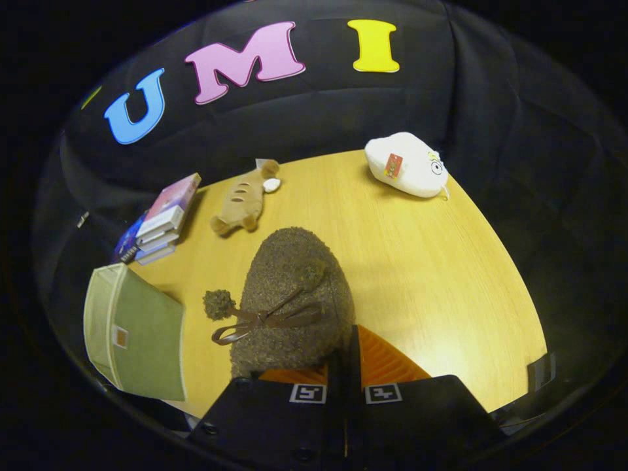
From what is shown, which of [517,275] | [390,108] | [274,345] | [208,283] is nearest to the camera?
[274,345]

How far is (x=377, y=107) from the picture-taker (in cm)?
59.2

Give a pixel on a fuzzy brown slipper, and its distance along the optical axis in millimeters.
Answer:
(293, 301), 118 millimeters

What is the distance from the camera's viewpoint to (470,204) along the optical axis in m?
0.37

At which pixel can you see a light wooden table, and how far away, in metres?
[421, 275], 0.306 metres

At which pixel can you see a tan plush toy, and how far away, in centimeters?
(244, 200), 47.2 centimeters

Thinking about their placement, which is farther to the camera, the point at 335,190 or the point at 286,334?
the point at 335,190

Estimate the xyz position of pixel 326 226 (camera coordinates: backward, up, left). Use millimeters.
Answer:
(-435, 21, -25)

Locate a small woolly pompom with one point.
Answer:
(219, 303)

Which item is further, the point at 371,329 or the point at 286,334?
the point at 371,329

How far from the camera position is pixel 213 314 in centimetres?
35.1

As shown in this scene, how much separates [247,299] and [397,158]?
36.0 cm

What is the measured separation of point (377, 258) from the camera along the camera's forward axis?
35.0cm

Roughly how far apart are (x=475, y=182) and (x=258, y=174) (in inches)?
33.17

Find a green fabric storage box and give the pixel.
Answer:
(133,337)

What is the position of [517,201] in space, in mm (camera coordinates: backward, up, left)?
(-516, 159, -739)

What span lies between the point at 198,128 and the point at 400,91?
70.4 centimetres

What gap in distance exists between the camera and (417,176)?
0.36 m

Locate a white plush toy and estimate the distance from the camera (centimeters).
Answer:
(408, 165), 35.6 centimeters

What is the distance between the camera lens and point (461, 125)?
1.961 ft

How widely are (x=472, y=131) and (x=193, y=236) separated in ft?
3.40

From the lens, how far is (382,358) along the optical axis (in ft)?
0.29

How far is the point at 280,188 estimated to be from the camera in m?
0.58
